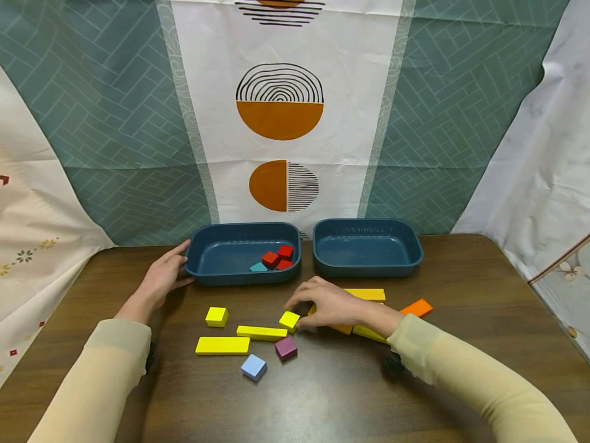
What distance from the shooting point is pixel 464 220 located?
709 millimetres

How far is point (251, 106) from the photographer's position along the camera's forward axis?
0.52 meters

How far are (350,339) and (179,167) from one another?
497 millimetres

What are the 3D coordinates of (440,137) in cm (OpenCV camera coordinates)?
(29.1, -18.7, 55.6)

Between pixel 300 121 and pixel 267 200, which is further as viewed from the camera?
pixel 267 200

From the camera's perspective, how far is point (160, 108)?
19.77 inches

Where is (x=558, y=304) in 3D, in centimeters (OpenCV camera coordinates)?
(53.3, 18.7, 54.0)

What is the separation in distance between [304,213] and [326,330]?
11.61 inches

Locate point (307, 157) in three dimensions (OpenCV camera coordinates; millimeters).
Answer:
(27, -146, 596)

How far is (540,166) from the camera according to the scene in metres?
0.58

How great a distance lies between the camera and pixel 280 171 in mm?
617

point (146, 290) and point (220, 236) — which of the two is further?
point (220, 236)

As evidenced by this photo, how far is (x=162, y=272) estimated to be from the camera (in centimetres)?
54.7

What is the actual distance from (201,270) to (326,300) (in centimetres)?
31.1

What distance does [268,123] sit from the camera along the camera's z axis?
21.40 inches

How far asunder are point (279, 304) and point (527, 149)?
64.6 centimetres

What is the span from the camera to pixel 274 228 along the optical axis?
735 millimetres

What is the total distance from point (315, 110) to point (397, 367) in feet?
1.63

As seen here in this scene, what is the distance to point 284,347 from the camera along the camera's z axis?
0.50 metres

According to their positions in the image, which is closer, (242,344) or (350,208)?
(242,344)

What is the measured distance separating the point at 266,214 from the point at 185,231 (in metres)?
0.21
